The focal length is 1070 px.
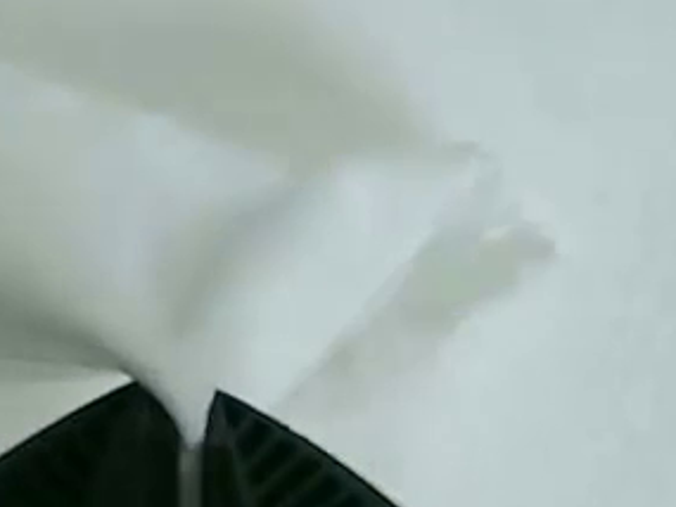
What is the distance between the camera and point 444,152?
0.22m

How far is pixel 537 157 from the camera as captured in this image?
0.22 metres

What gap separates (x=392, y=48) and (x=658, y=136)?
0.06 meters

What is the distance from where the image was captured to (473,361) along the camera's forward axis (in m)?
0.22

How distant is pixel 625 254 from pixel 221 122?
8.7cm

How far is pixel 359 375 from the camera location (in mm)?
211

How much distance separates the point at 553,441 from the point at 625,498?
0.062 feet

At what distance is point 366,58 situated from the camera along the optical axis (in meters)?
0.21

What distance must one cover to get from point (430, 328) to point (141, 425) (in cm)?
10.3

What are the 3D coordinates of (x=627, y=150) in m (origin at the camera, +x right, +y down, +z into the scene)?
(0.059, -0.021, 0.226)

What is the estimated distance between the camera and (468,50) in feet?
0.72

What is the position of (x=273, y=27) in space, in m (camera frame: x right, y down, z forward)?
(-0.013, -0.045, 0.212)

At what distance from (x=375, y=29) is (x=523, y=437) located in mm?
87

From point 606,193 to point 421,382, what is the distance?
5.4cm

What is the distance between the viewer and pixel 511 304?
0.724 ft

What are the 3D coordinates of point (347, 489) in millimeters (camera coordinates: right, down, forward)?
(1, 25, 113)

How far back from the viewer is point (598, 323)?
22.4 cm

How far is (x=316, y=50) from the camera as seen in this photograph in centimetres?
21.3
